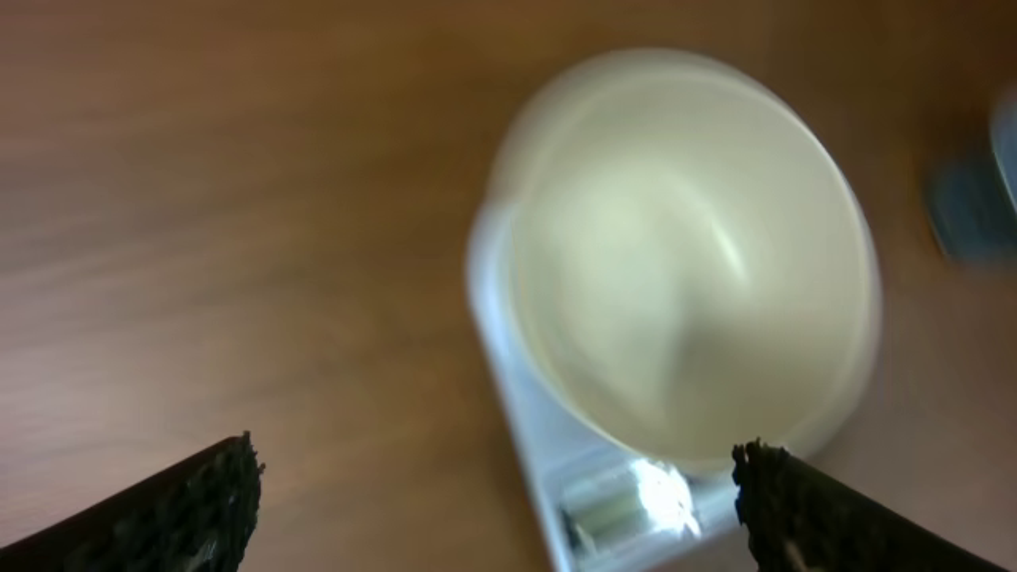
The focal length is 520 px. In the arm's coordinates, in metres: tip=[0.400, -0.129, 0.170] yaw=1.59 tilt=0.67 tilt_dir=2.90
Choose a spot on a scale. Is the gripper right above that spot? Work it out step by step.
Scale: at (626, 515)
Going straight down, the gripper lands at: (437, 414)
Error right in the picture: about 0.099 m
Error up in the picture: about -0.052 m
Picture right, in the arm's axes = (cos(yaw), sin(yaw)) = (cos(1.59), sin(1.59)) = (-0.019, 1.000)
Picture up, in the arm's axes = (-sin(yaw), cos(yaw)) = (-1.000, -0.019)
Move = error right * picture right + error up * picture up = 0.099 * (-0.019, 1.000) + (-0.052) * (-1.000, -0.019) = (0.050, 0.100) m
Target = tip + move = (0.400, -0.129) + (0.050, 0.100) = (0.450, -0.029) m
Distance to move = sqrt(0.050^2 + 0.100^2) = 0.112 m
Lined up (within 0.02 m)? 0.112 >= 0.02, so no
